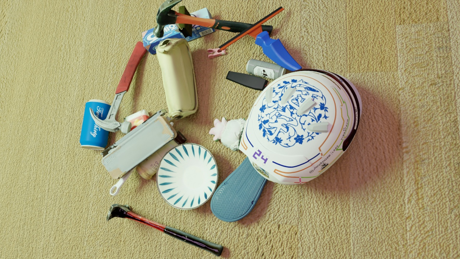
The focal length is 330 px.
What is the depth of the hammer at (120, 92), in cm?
101.6
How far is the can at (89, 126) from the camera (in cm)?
102.1
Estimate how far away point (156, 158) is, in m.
0.92
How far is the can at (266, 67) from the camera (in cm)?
93.4
